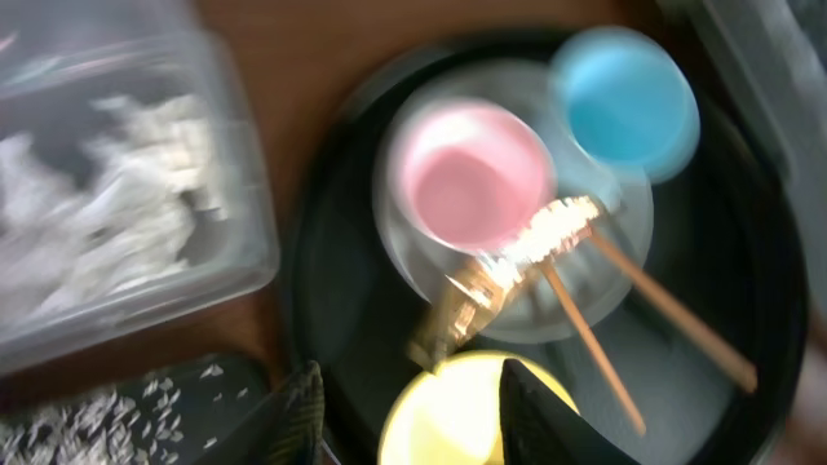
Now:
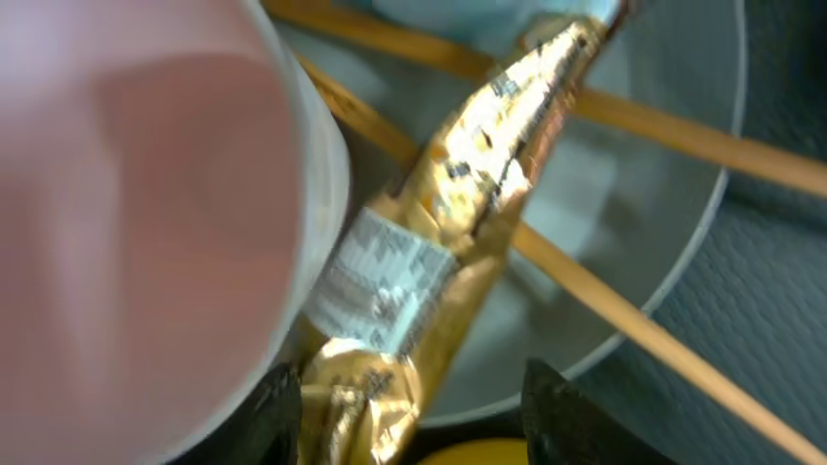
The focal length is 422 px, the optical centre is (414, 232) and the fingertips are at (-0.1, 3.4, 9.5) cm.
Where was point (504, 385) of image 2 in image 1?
[516, 335]
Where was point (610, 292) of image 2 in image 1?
[578, 313]
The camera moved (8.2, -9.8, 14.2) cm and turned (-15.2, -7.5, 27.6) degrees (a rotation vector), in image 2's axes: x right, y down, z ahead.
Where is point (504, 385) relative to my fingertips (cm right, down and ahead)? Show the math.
Match in image 1: (516, 335)
Lens distortion: small
Corrected for the turn = (516, 335) rotated by (15.2, 7.5, -27.6) degrees = (584, 153)
Parallax in y = 153 - 385 = -232 px
Pixels from centre = 153 - 232 = -79 px
Depth = (focal length * move down - pixels from centre * move ahead) / parallax = (422 * (-9.8) - (-79) * 14.2) / (-232) = (-4135.6 - (-1121.8)) / (-232) = -3013.8 / (-232) = 13.0 cm
Right of the camera = (x - centre x) * depth / focal length = (504 - 414) * 13.0 / 422 = 2.8 cm
Down from the camera = (y - centre y) * depth / focal length = (385 - 232) * 13.0 / 422 = 4.7 cm
Offset = (right, down, depth) - fingertips = (2.8, 4.7, 13.0) - (-0.1, 3.4, 9.5) = (2.9, 1.3, 3.5) cm
Between the fingers? no
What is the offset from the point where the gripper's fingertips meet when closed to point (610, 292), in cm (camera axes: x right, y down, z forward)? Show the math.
Match in image 1: (578, 313)
Lens distortion: small
Corrected for the turn = (578, 313) rotated by (15.2, 7.5, -27.6) degrees = (639, 100)
Parallax in y = 100 - 292 = -192 px
Pixels from centre = 100 - 232 = -132 px
Depth = (focal length * move down - pixels from centre * move ahead) / parallax = (422 * (-9.8) - (-132) * 14.2) / (-192) = (-4135.6 - (-1874.4)) / (-192) = -2261.2 / (-192) = 11.8 cm
Right of the camera = (x - centre x) * depth / focal length = (610 - 414) * 11.8 / 422 = 5.5 cm
Down from the camera = (y - centre y) * depth / focal length = (292 - 232) * 11.8 / 422 = 1.7 cm
Offset = (right, down, depth) - fingertips = (5.5, 1.7, 11.8) - (-0.1, 3.4, 9.5) = (5.6, -1.7, 2.3) cm
Between the fingers? no
